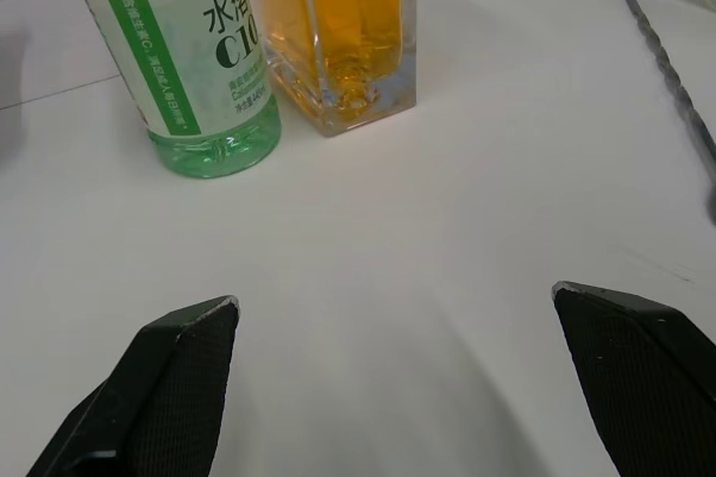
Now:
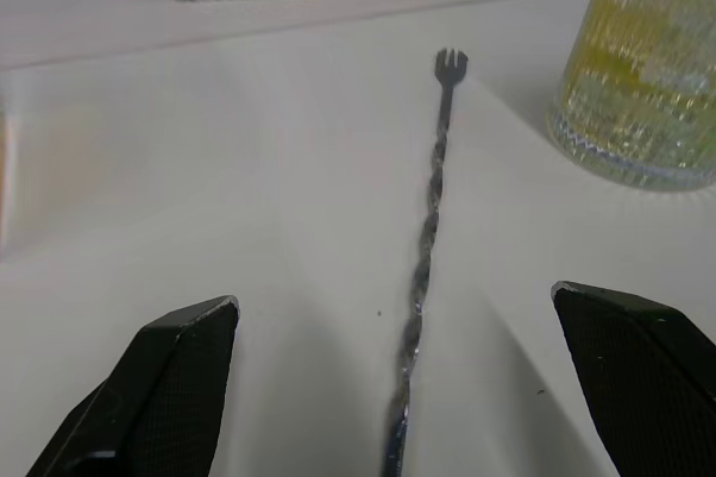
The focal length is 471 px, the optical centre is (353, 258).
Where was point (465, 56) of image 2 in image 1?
out of view
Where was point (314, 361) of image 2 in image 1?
[647, 117]
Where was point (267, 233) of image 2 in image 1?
[577, 76]
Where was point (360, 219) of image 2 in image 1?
[626, 63]
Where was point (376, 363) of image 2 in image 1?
[680, 114]
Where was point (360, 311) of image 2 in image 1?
[656, 97]
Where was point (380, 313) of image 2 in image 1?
[668, 97]
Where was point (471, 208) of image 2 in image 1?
[689, 50]
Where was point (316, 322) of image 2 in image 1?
[636, 104]
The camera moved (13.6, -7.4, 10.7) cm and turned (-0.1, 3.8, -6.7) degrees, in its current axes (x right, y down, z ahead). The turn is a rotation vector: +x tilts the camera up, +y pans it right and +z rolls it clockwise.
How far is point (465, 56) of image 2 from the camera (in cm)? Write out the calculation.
Same point in image 1: out of view, so can't triangulate
Estimated depth ≈ 21.7 cm
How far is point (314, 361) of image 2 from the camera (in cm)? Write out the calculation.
Same point in image 1: (647, 117)
Lens distortion: small
Without the rotation = (647, 117) rotated by (0.1, -3.8, 6.7) degrees = (619, 154)
Shift in x = 619 - 314 = 305 px
Pixels from centre = 619 - 353 = 266 px
Depth = (focal length * move right - pixels from centre * move ahead) / shift = (471 * 13.6 - 266 * 10.7) / 305 = (6405.6 - 2846.2) / 305 = 3559.4 / 305 = 11.7 cm
